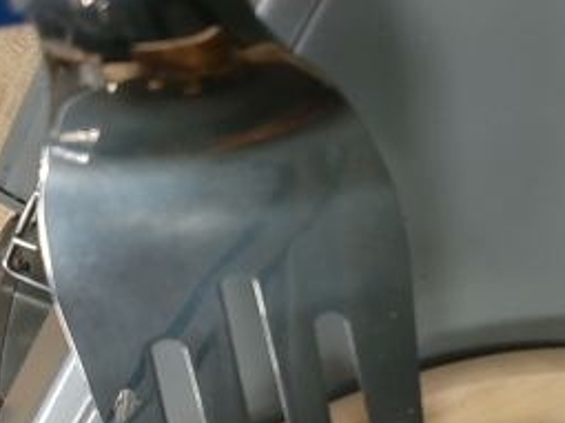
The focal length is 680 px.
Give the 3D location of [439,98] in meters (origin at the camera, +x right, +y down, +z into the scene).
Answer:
(0.030, -0.022, 0.128)

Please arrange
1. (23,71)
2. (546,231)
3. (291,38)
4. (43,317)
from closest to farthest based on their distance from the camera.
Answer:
1. (291,38)
2. (546,231)
3. (43,317)
4. (23,71)

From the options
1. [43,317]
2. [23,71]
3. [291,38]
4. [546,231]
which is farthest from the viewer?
[23,71]

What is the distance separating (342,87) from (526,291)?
0.063 metres

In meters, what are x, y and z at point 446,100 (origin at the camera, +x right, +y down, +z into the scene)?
(0.031, -0.021, 0.128)

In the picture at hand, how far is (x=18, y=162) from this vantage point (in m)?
0.314

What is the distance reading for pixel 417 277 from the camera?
0.144 metres

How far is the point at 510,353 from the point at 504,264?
19mm

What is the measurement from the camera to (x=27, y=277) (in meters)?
0.268

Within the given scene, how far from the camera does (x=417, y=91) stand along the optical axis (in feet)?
0.416

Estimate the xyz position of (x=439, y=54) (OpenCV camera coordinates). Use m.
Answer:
(0.029, -0.029, 0.124)

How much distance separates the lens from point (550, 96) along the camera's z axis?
12.9 centimetres

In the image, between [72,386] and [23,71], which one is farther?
[23,71]

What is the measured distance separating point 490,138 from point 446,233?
0.072ft

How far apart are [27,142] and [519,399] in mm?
248

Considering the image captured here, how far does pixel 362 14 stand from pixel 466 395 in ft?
0.255

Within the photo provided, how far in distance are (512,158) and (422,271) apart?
0.030m

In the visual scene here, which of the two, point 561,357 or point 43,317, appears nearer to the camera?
point 561,357

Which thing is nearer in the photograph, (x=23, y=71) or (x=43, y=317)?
(x=43, y=317)

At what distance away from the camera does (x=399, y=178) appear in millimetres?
134

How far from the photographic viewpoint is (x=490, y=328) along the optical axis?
0.151m

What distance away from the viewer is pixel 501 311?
149mm

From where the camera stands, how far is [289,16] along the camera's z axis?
4.69 inches
